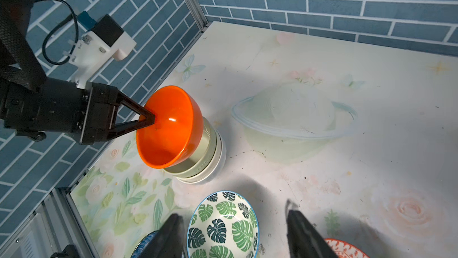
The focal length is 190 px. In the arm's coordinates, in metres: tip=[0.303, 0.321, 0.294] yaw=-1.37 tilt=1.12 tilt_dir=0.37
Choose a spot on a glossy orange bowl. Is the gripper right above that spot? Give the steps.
Glossy orange bowl: at (169, 126)
Going straight down, the gripper lands at: (287, 246)
Error right in the picture ≈ -0.152 m
Error up in the picture ≈ 0.151 m
Picture right, in the arm's axes = (cos(yaw), sin(yaw)) = (cos(-1.37), sin(-1.37)) = (0.199, -0.980)
Picture up, in the arm's axes = (-sin(yaw), cos(yaw)) = (0.980, 0.199)
Move = error right × picture right + error up × picture up = -0.152 × (0.199, -0.980) + 0.151 × (0.980, 0.199) = (0.118, 0.179) m
New position = tip + move = (0.303, 0.321) + (0.118, 0.179) = (0.421, 0.500) m
Length of the move = √(0.118² + 0.179²) = 0.214 m
Lined up (within 0.02 m)? 0.214 ≥ 0.02, so no
